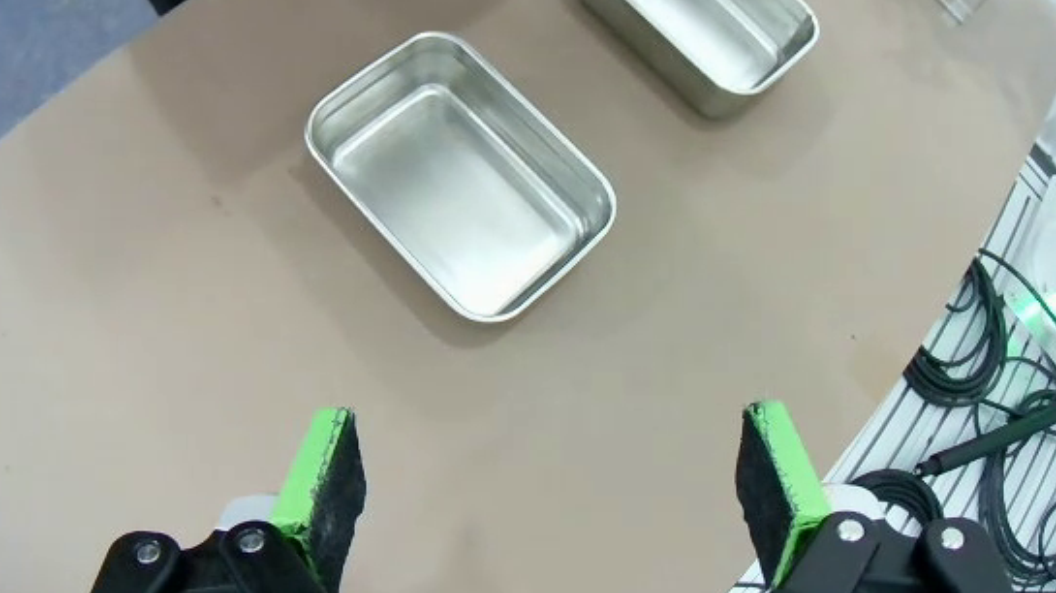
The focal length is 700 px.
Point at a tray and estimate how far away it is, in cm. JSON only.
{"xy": [493, 206], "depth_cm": 47.8}
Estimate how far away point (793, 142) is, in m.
0.53
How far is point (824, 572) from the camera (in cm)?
8.1
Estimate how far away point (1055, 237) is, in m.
0.68
